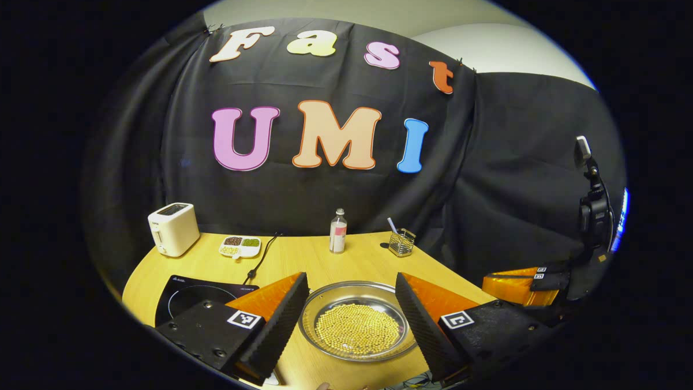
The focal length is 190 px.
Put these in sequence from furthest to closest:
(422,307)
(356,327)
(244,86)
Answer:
(244,86) → (356,327) → (422,307)

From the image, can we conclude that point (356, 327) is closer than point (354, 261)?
Yes

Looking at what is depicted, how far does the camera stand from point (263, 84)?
58.6 centimetres

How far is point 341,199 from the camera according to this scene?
793 millimetres

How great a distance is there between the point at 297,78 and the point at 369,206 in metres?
0.721

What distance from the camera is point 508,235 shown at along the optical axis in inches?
24.34

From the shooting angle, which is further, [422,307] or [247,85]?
[247,85]

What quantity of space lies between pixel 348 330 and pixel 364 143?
71.4cm

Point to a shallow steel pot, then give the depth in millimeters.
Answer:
(329, 293), 360 millimeters

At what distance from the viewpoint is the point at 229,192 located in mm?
681

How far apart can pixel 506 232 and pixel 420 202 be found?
500 mm

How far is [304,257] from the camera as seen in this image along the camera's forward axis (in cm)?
61.1

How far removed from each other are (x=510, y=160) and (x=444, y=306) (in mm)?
910

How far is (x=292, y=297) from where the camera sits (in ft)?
0.343

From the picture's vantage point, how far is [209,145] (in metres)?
0.616

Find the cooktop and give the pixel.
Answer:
[186,293]

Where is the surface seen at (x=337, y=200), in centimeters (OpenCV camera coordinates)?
(-3.7, 2.7, 79.0)

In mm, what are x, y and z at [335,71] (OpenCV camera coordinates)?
(-53, -594, 620)

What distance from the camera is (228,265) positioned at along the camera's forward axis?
47.1 cm
